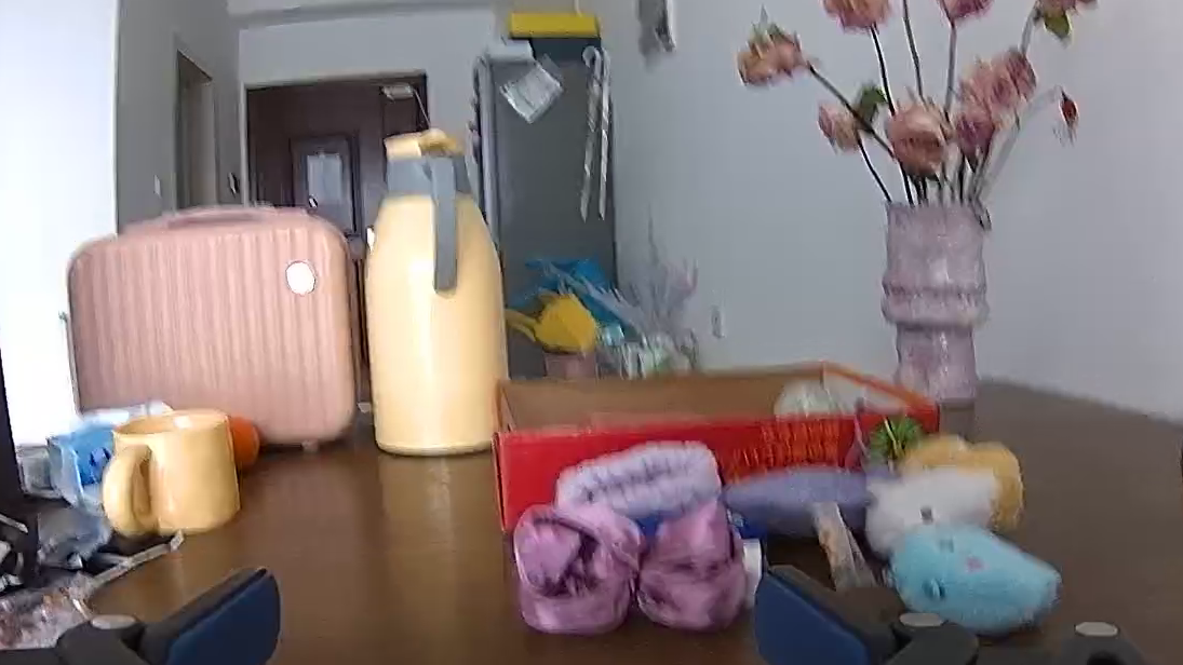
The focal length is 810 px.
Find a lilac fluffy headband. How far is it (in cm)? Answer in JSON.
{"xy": [640, 478], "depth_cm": 49.0}
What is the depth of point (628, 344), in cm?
255.7
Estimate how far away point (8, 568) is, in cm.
40.9
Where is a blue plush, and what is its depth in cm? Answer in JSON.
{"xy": [975, 579], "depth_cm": 33.3}
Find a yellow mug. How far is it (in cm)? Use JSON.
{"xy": [175, 487], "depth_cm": 55.5}
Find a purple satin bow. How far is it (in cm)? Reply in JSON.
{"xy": [629, 568], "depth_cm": 39.7}
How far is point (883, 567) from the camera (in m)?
0.43
